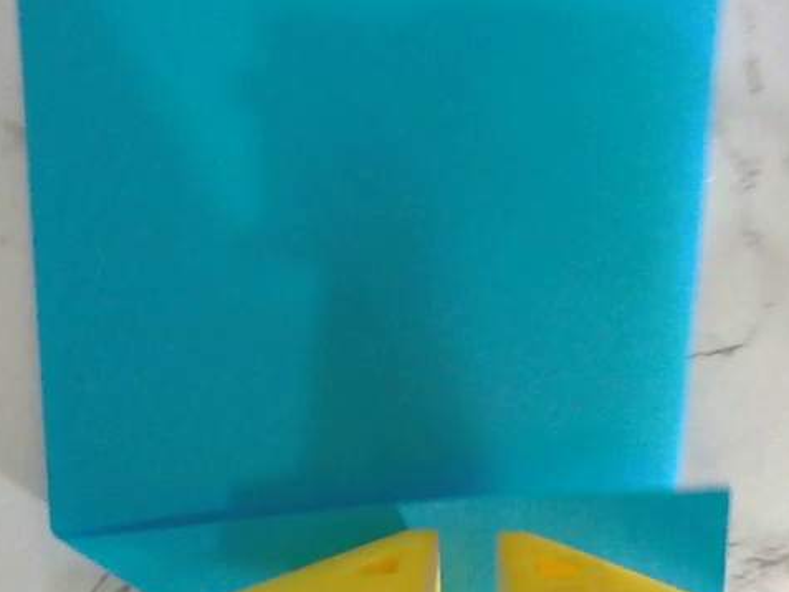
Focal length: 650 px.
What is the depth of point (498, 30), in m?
0.094
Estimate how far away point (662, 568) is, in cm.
12.5
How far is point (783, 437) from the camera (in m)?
0.138
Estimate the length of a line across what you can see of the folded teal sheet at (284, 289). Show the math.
Physical size ≈ 10.1 cm
Endpoints: (37, 289), (693, 289)
Apparent size = 693 - 37 = 656 px
